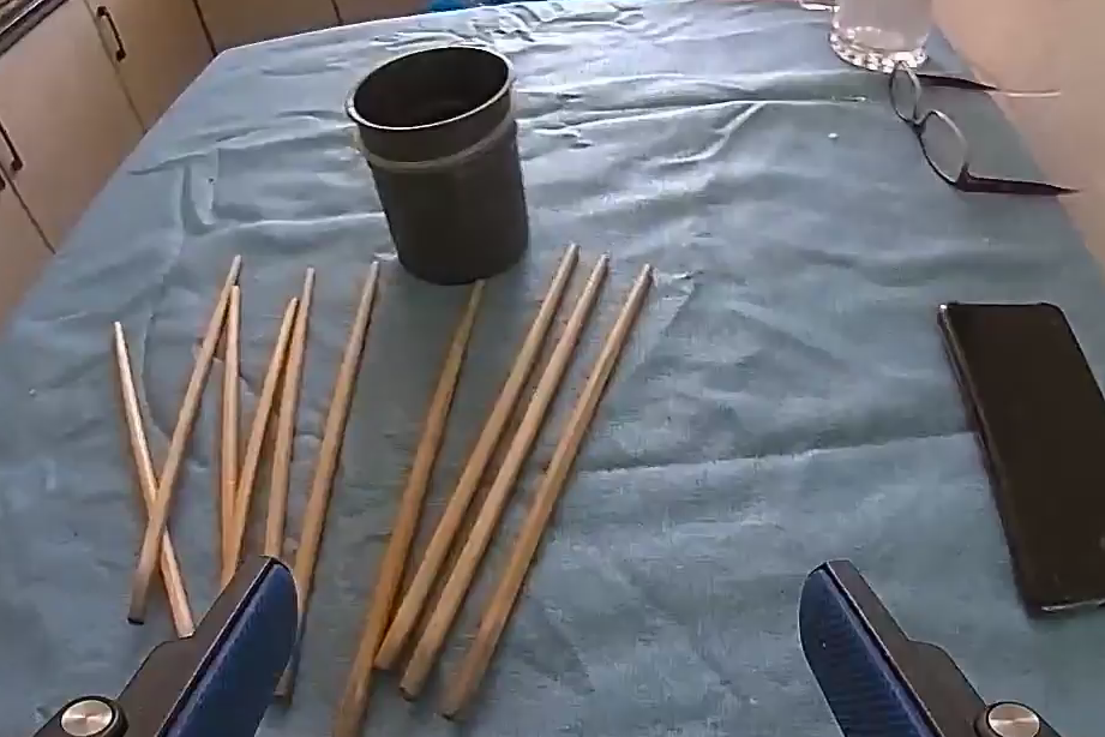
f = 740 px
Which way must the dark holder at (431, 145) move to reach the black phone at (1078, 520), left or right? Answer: Right.
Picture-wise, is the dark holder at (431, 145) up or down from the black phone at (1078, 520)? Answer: Up.
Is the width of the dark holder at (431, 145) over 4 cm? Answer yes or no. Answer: Yes.
